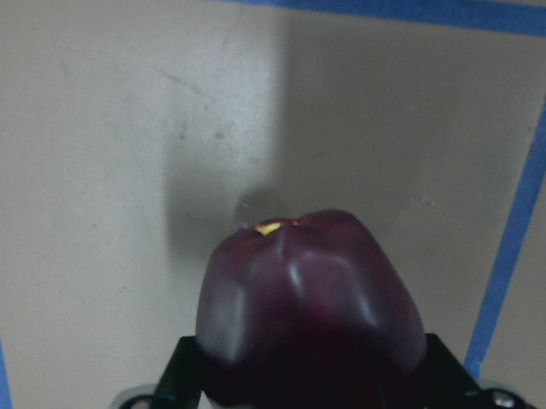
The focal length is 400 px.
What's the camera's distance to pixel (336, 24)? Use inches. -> Pixel (336, 24) sits about 5.7 inches away.
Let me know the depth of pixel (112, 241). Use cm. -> Roughly 17.6 centimeters.
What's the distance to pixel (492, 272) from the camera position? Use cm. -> Depth: 18.0 centimeters.
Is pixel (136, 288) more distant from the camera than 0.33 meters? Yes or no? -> No
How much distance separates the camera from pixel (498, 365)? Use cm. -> Depth: 19.8 centimeters.
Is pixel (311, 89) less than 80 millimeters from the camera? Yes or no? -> No
